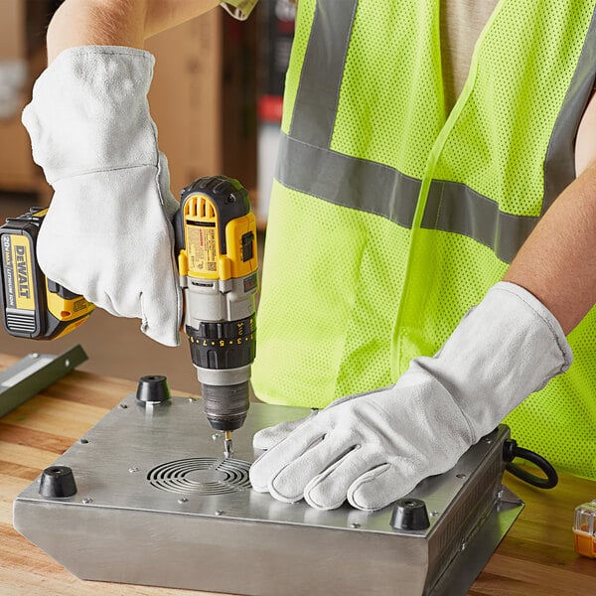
> Along its longest axis, how long is the cordless drill? Answer in a sentence.
My estimate is 0.8 feet.
> I'm wondering how far the second leather welding glove at column 417, row 410 is from the cordless drill at column 220, row 293. Tell me briefly.
0.6 feet
